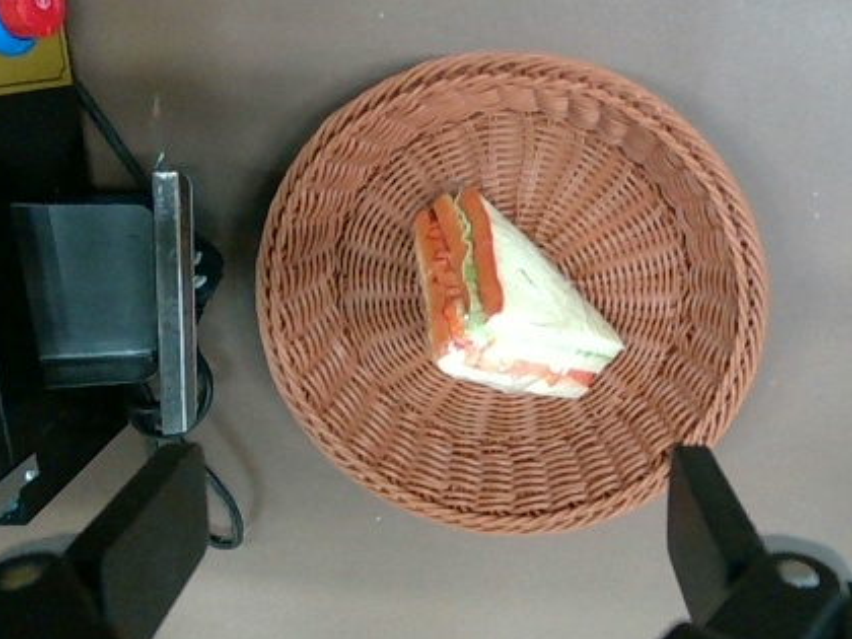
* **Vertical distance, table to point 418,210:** 0.017m
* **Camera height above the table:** 0.479m
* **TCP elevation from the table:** 0.333m
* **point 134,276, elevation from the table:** 0.067m
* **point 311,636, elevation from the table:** 0.000m
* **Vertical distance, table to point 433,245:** 0.059m
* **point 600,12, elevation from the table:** 0.000m
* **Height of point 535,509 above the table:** 0.051m
